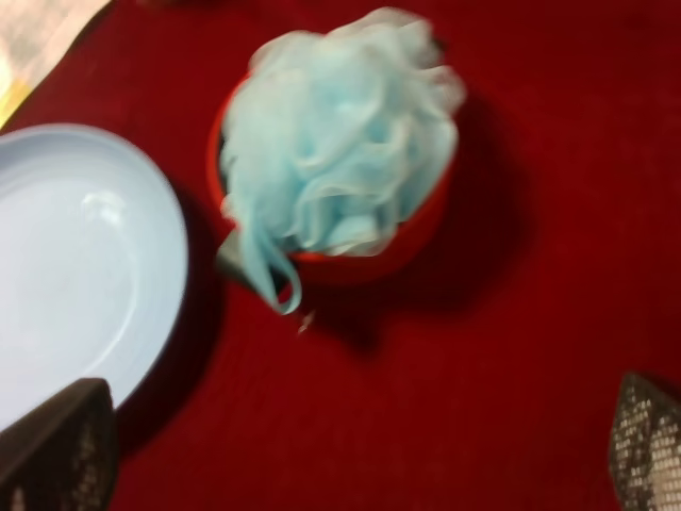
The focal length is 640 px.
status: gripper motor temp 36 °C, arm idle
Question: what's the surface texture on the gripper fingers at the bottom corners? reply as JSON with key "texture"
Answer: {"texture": "bumpy, grid-like"}

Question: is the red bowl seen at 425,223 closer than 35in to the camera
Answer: yes

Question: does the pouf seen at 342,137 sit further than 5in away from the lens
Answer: yes

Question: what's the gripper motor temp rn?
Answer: The gripper motor is at 36 °C.

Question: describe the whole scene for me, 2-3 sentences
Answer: A light blue mesh bath pouf sits in a red round container with dark handle-like parts, on a deep red surface. A pale, white-looking plate or shallow dish is partly in view on the left. Dark textured gripper fingers poke in at the two bottom corners.

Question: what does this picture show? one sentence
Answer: A wrist camera view of a light blue mesh pouf in a red container, next to a pale round dish on a red surface.

